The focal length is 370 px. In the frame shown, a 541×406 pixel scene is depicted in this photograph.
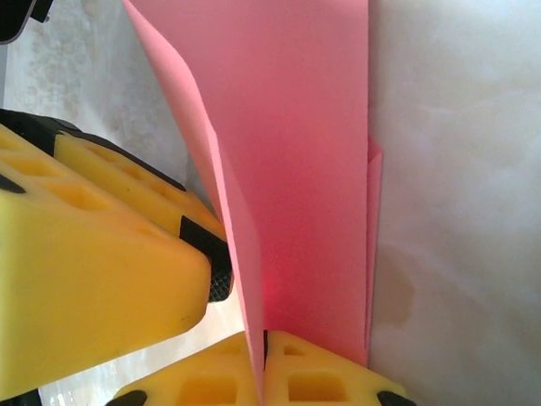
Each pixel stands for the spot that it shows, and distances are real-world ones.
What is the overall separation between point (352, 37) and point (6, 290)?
81 mm

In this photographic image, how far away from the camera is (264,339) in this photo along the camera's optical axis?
7.9 centimetres

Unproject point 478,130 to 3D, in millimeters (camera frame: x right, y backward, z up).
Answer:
(36, -65, 13)

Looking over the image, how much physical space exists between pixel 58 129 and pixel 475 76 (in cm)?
10.8

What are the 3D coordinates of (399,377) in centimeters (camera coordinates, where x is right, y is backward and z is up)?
(2.6, -7.4, -3.6)

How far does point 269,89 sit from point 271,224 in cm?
3.3

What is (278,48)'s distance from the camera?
3.51 inches

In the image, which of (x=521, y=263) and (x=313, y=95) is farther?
(x=313, y=95)

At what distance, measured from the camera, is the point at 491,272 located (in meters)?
0.06

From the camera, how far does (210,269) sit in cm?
7.4

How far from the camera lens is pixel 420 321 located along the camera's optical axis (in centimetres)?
7.1

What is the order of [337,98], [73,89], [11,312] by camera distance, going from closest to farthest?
[11,312]
[337,98]
[73,89]

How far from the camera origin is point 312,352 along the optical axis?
0.08 meters

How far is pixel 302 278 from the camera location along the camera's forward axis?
0.09 metres

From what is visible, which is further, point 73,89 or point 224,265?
point 73,89

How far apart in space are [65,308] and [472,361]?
0.232 feet

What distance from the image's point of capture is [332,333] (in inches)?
3.22

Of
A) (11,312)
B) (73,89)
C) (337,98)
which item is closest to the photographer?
(11,312)

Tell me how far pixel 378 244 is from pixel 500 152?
0.03 m

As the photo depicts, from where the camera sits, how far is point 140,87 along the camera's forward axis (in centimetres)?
16.3

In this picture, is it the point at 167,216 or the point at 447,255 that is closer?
the point at 447,255

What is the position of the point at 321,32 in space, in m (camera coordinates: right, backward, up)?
(0.012, -0.084, 0.039)
